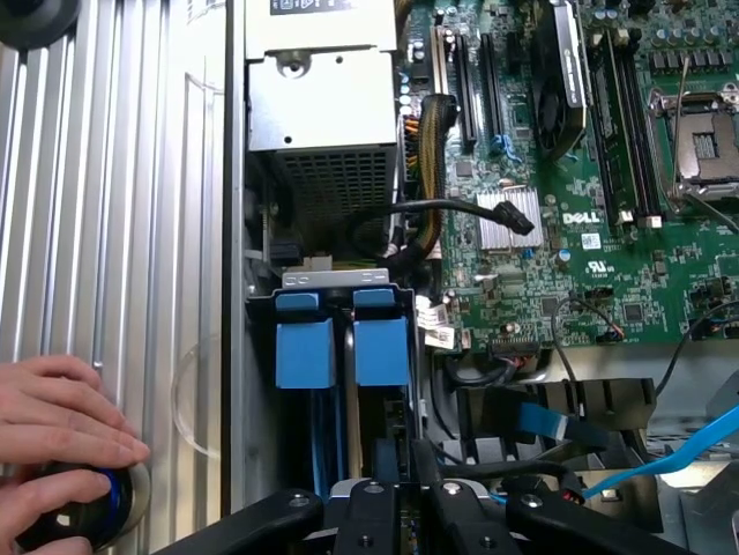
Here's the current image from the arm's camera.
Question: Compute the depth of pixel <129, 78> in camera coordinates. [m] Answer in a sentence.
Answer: Pixel <129, 78> sits 0.392 m from the camera.

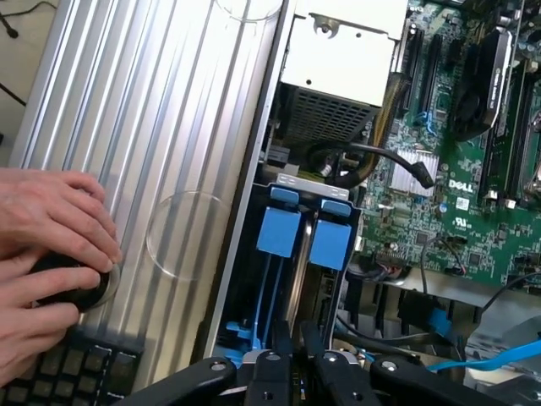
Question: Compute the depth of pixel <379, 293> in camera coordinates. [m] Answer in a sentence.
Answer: Pixel <379, 293> sits 0.259 m from the camera.

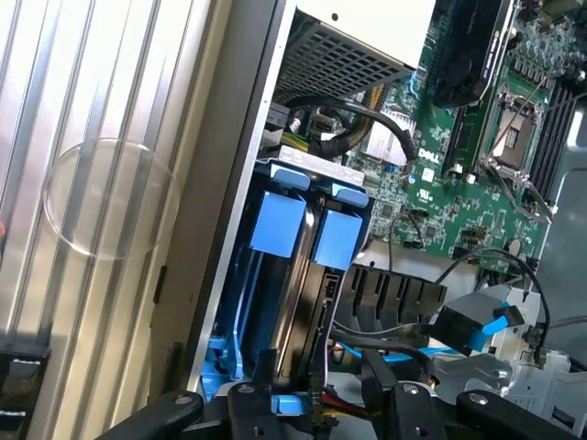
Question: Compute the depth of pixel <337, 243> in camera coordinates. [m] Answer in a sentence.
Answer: Pixel <337, 243> sits 0.173 m from the camera.

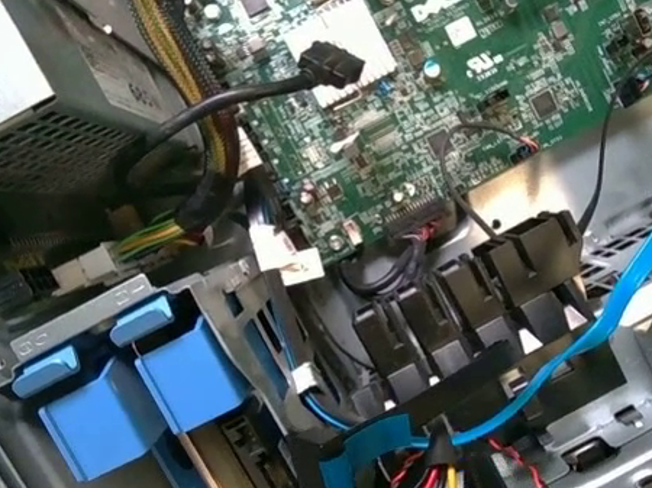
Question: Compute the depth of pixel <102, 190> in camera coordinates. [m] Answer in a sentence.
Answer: Pixel <102, 190> sits 0.271 m from the camera.

